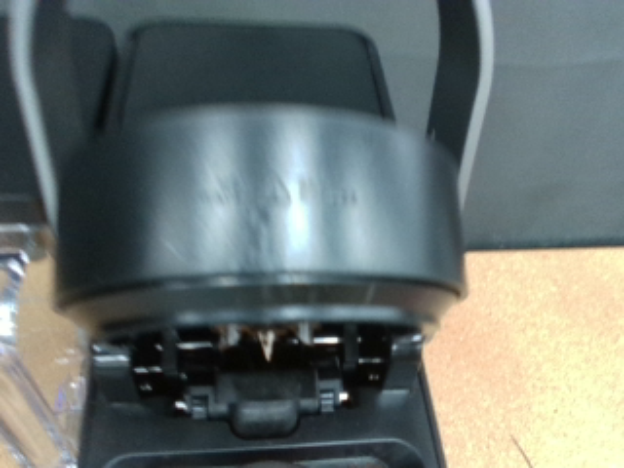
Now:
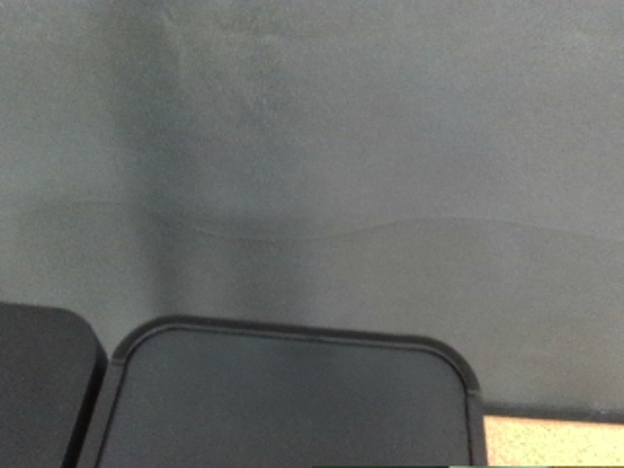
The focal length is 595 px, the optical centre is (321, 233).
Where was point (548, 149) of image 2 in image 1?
out of view
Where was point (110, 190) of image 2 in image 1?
hidden
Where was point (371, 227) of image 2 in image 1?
hidden
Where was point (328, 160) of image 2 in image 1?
out of view
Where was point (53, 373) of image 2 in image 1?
[86, 43]
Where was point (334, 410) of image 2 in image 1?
[282, 56]
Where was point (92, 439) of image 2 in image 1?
[122, 69]
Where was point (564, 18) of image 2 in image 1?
out of view
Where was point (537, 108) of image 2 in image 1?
out of view
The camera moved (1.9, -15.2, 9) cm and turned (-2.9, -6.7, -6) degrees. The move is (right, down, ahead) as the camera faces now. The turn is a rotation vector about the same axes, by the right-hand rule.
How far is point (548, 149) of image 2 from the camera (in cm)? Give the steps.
In image 1: out of view, so can't triangulate
Depth ~ 34.0 cm
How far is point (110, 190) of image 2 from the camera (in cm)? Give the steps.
In image 1: hidden, so can't triangulate
Depth ~ 35.7 cm
